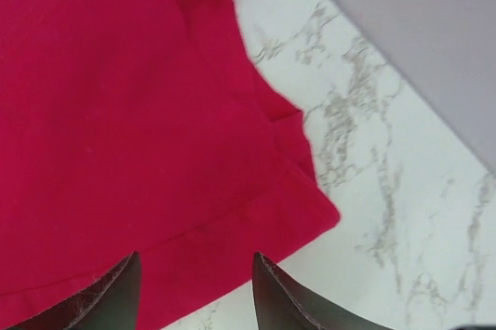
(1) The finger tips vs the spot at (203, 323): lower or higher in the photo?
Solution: higher
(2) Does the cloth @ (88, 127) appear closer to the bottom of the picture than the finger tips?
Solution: no
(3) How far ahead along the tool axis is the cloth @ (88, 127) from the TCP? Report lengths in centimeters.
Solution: 8.3 cm
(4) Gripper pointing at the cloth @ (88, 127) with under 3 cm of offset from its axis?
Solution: no
